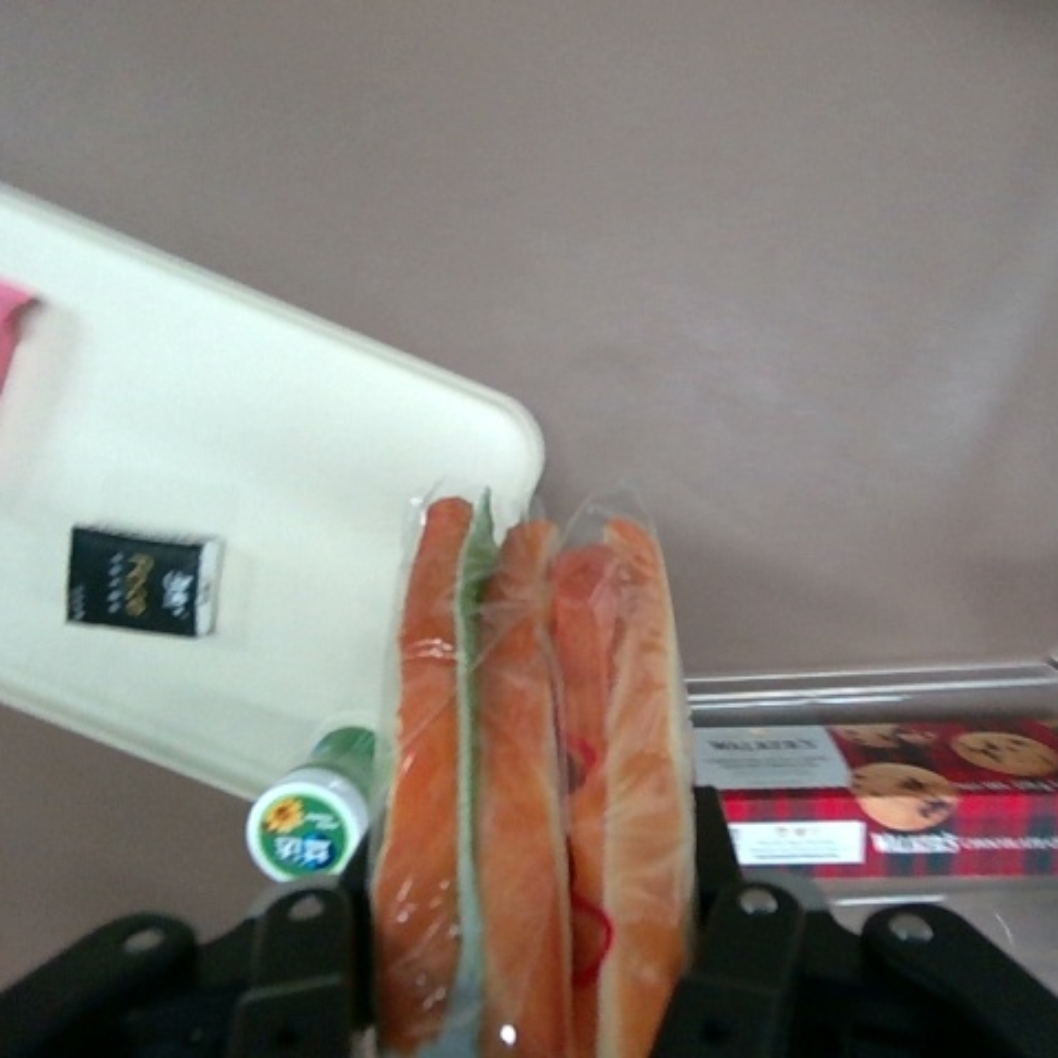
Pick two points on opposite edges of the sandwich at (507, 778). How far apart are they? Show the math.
Actual size ~ 4.5 cm
Edges: (395, 778), (691, 778)
Size in pixels = 691 - 395 = 296 px
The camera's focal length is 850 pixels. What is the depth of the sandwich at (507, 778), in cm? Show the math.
Depth = focal length * actual size / size in pixels = 850 * 4.5 / 296 = 12.9 cm
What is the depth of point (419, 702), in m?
0.13
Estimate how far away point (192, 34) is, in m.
0.44
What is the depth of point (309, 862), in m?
0.41
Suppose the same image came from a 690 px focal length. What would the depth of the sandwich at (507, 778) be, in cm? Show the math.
Depth = focal length * actual size / size in pixels = 690 * 4.5 / 296 = 10.5 cm
